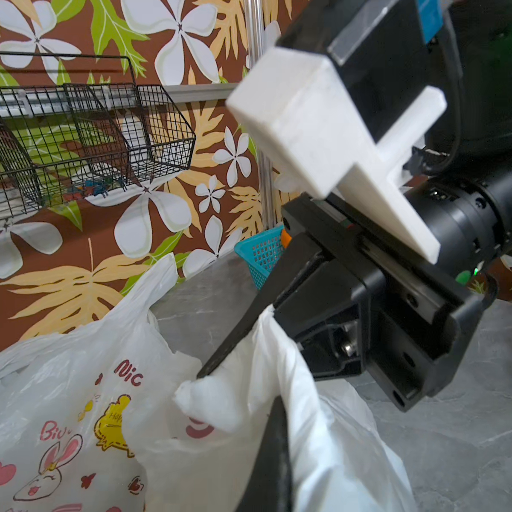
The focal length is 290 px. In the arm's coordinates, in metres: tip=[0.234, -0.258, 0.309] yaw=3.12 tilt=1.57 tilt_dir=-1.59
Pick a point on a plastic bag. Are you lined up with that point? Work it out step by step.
Plastic bag: pixel (77, 427)
Where the gripper would land if lowered straight down: (288, 415)
Offset right in the picture ≈ -0.274 m
Offset up in the picture ≈ 0.171 m, after correcting for the viewing angle (in raw pixels, the point is below the landing spot)
Picture right, in the arm's axes = (cos(yaw), sin(yaw)) = (cos(3.12), sin(3.12)) = (-1.000, 0.022)
Picture up, in the arm's axes = (-sin(yaw), cos(yaw)) = (-0.022, -1.000)
Move = offset right × picture right + offset up × picture up = -0.274 × (-1.000, 0.022) + 0.171 × (-0.022, -1.000) = (0.270, -0.177) m
New position = tip + move = (0.234, -0.258) + (0.270, -0.177) = (0.504, -0.435) m
Distance to move = √(0.270² + (-0.177)²) = 0.323 m
Lined up (within 0.02 m)? 0.323 ≥ 0.02, so no
